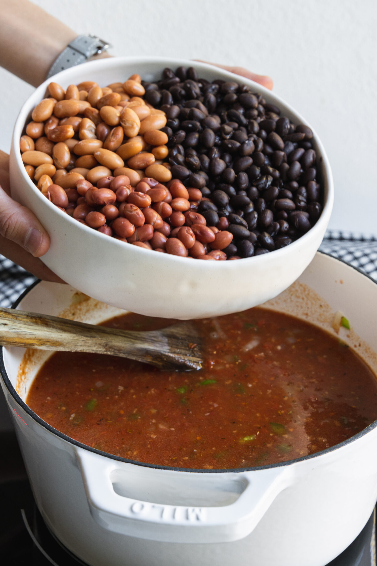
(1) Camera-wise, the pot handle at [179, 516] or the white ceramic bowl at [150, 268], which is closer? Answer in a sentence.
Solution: Measured from the camera, the closer of the pot handle at [179, 516] and the white ceramic bowl at [150, 268] is the pot handle.
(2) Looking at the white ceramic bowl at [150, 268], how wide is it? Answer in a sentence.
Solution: For the white ceramic bowl at [150, 268], the width is 7 inches.
